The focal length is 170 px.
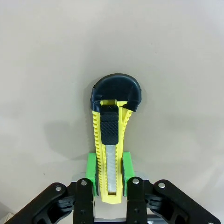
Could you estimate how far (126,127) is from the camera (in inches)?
5.64

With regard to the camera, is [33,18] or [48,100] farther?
[48,100]

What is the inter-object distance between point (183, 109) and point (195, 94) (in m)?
0.018

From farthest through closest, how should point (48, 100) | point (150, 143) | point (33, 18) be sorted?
point (150, 143) > point (48, 100) > point (33, 18)

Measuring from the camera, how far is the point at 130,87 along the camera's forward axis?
119 mm

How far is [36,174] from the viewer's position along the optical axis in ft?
0.541

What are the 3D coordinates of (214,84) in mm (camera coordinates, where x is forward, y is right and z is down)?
(130, 91, -25)

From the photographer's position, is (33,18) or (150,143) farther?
(150,143)

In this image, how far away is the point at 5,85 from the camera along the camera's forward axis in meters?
0.122

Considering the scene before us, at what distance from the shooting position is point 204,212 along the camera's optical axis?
0.070m

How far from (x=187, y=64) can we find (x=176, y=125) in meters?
0.056

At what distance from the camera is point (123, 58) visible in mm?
119

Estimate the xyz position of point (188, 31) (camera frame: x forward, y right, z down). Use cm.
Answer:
(11.1, 5.9, -6.3)

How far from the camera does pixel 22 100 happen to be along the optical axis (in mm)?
129

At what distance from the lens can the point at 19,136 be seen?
14.4 cm

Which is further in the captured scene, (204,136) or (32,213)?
(204,136)

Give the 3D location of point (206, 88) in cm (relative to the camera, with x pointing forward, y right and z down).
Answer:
(13.1, 8.3, -2.1)

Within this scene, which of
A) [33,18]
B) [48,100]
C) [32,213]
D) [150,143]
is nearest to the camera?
[32,213]

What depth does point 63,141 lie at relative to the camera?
14.7 centimetres

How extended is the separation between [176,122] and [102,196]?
10.3cm

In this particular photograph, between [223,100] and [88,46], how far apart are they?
0.131 m

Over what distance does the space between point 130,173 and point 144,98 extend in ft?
0.194

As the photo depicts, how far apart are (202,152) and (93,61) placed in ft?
0.473
